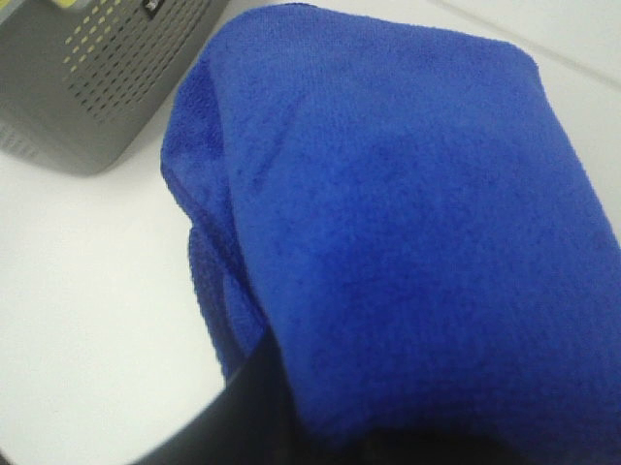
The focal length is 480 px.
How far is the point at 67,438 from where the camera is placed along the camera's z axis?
385 millimetres

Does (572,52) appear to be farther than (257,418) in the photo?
Yes

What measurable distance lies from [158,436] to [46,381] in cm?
10.5

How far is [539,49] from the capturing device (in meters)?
0.463

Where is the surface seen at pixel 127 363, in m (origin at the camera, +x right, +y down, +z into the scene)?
(-0.151, 0.122, 0.403)

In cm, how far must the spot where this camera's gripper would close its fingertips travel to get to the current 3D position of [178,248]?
33.7

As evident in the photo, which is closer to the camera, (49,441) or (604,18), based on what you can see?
(49,441)

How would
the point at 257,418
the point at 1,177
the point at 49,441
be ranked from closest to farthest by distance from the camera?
the point at 257,418 → the point at 49,441 → the point at 1,177

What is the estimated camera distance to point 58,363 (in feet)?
1.329

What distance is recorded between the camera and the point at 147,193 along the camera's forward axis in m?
0.454

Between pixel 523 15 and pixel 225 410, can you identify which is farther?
pixel 523 15

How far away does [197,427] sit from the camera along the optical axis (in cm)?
7.0

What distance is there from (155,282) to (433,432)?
390 millimetres

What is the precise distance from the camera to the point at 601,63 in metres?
0.452

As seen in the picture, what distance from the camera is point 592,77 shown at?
44.8 centimetres

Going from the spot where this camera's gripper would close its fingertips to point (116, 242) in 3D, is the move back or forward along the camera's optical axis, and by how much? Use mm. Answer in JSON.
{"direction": "forward", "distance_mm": 319}

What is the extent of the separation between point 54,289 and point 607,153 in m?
0.494

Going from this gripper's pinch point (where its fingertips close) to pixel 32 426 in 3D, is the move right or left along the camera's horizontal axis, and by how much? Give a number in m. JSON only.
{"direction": "left", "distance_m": 0.221}

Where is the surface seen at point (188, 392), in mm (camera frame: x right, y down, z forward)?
(-98, 143, 395)

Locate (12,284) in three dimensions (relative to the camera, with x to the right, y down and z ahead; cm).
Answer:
(-26.1, 6.0, 42.9)

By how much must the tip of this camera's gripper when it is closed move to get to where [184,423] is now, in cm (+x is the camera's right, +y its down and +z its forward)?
(-10.0, 13.4, 26.7)

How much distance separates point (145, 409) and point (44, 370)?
9.2 cm

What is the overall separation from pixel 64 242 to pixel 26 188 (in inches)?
2.73

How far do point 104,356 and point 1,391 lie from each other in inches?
3.34

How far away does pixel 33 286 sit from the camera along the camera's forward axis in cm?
42.8

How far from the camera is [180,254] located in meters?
0.433

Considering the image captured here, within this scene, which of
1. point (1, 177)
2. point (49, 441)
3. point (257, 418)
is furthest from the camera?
point (1, 177)
